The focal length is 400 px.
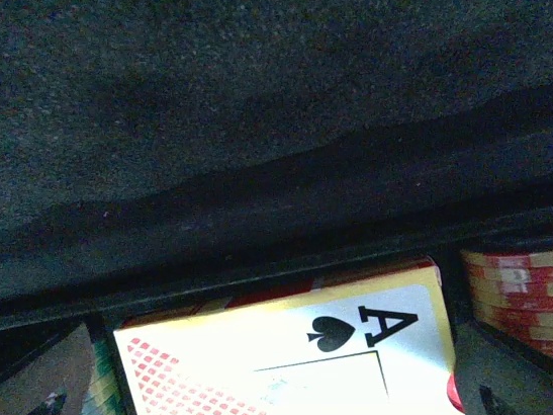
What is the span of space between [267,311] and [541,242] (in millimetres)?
65

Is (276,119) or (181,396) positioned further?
(181,396)

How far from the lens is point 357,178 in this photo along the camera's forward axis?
0.092m

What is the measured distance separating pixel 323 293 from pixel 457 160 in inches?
1.76

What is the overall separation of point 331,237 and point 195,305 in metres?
0.042

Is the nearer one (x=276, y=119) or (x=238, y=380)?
(x=276, y=119)

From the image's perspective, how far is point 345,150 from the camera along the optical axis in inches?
3.54

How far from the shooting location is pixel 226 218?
0.097 meters

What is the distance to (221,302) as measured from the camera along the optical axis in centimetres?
10.7

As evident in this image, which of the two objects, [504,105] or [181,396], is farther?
[181,396]

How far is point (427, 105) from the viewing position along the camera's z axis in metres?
0.084

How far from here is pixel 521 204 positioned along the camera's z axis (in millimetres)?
90

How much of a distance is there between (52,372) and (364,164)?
0.080 m

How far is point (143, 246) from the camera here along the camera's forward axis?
3.94 inches

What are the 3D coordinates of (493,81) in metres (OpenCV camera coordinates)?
(0.045, -0.026, 0.081)

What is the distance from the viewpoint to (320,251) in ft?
0.313

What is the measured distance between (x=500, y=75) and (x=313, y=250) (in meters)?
0.054

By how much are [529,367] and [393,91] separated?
2.23 inches

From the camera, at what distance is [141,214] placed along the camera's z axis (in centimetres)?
9.6

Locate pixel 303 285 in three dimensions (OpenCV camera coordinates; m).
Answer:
(0.007, 0.020, 0.103)

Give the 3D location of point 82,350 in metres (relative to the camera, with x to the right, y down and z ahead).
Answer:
(-0.046, 0.034, 0.092)
